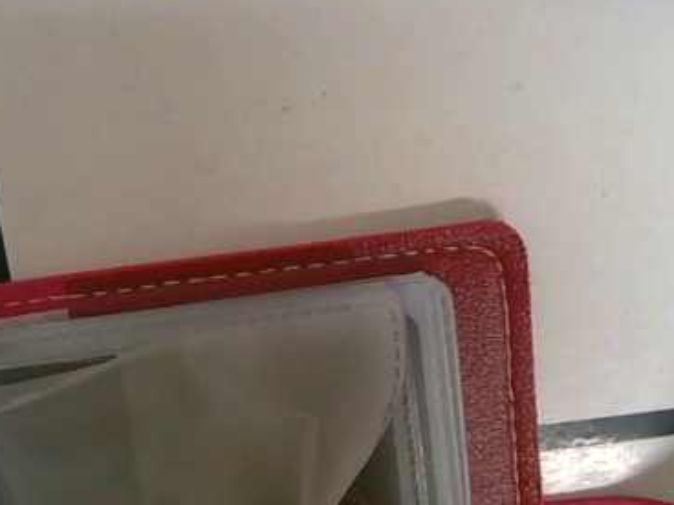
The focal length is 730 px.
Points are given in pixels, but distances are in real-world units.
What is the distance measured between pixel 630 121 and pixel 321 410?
2.11 inches

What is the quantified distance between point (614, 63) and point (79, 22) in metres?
0.066

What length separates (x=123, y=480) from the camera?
8.4 centimetres

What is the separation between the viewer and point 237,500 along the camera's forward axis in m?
0.086

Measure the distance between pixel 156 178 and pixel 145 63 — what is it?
14 mm

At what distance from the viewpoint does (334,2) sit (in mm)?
90

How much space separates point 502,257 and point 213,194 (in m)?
0.038

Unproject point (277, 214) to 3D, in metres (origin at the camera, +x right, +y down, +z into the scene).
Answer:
(-0.008, -0.005, 0.093)

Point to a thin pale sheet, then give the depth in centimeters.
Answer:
(260,447), 8.5 centimeters

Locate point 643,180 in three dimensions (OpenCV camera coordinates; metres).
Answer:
(0.040, -0.009, 0.097)

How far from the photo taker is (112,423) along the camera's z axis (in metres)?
0.083

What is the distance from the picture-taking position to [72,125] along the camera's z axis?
89 mm

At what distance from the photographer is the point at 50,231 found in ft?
0.297

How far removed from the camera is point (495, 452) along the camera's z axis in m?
0.096

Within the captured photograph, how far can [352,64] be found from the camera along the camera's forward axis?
0.091m
